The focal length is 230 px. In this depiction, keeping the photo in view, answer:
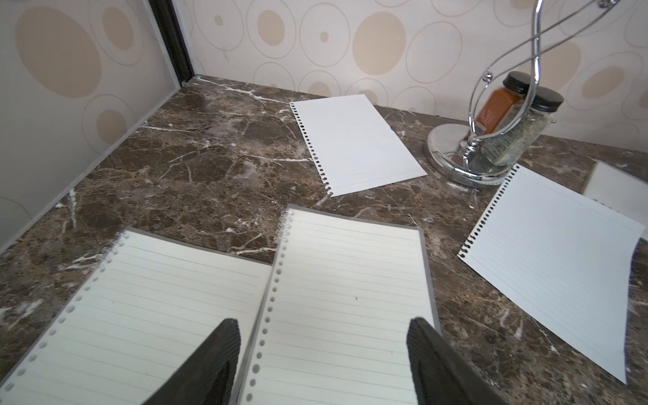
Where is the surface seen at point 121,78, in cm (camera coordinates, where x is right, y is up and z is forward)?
(-37.0, 21.2, 41.5)

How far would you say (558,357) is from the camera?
239 mm

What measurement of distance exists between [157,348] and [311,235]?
18.3cm

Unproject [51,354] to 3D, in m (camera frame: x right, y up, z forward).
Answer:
(-0.241, -0.125, 0.201)

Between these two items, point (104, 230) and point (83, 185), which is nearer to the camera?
point (104, 230)

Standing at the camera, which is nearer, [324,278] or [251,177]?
[324,278]

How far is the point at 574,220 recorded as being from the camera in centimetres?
35.8

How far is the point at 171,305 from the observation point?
0.234 m

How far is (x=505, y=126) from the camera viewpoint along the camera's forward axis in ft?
1.162

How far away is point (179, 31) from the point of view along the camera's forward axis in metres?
0.487

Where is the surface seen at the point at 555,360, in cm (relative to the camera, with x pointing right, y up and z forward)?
(23.7, -15.1, 23.8)

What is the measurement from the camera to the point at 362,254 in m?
0.288

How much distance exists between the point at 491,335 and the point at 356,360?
150 mm

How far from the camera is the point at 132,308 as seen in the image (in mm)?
228

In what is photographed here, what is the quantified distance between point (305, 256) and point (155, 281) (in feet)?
0.534

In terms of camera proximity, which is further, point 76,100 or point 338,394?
point 76,100

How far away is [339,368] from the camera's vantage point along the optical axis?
21.4cm

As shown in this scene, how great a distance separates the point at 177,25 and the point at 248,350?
595mm

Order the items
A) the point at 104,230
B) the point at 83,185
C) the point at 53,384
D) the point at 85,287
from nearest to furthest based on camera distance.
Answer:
the point at 53,384 < the point at 85,287 < the point at 104,230 < the point at 83,185

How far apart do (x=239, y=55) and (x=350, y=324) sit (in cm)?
55.7

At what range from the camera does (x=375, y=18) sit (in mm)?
440

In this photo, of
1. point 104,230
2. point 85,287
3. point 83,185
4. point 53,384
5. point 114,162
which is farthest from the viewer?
point 114,162

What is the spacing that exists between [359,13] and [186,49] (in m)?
0.387
